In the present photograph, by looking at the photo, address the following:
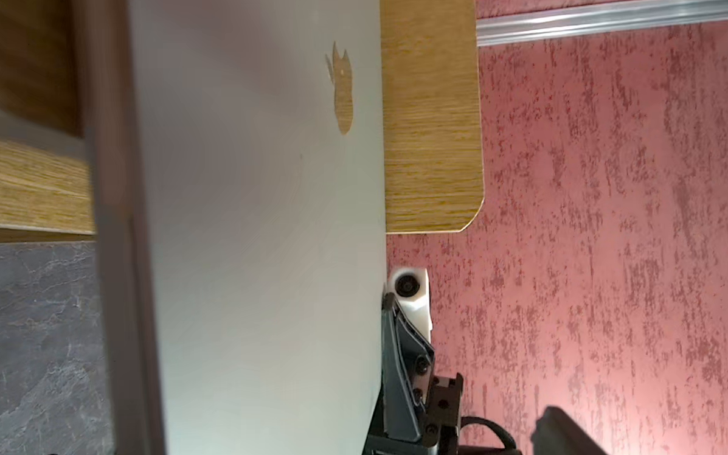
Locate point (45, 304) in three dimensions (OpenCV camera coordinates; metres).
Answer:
(-0.306, 0.068, 0.406)

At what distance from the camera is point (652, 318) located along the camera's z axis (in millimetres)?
691

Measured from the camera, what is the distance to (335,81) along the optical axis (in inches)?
5.43

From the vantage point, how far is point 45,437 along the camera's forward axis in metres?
0.408

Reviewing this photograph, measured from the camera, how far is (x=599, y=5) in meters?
0.671

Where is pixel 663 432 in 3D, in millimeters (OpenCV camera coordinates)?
(496, 315, 689)

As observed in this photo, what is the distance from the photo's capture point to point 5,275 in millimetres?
369

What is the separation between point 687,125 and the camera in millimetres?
679

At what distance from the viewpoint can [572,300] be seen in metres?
0.714

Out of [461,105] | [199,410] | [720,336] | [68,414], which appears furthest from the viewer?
[720,336]

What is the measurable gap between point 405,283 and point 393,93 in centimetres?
15.7

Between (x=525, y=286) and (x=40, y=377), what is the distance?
2.218ft

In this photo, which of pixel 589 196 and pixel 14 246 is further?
pixel 589 196

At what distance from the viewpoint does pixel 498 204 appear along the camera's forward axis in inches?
29.01

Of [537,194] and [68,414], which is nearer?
[68,414]

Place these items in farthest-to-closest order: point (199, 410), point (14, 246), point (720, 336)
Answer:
1. point (720, 336)
2. point (14, 246)
3. point (199, 410)

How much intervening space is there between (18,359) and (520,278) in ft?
2.243

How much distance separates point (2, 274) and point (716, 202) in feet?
3.150

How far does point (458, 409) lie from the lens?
284 mm

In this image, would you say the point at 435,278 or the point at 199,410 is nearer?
the point at 199,410

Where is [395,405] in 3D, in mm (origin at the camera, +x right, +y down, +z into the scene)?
(19, 101, 259)

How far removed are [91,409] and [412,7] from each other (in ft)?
1.620

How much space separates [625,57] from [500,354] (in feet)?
1.776
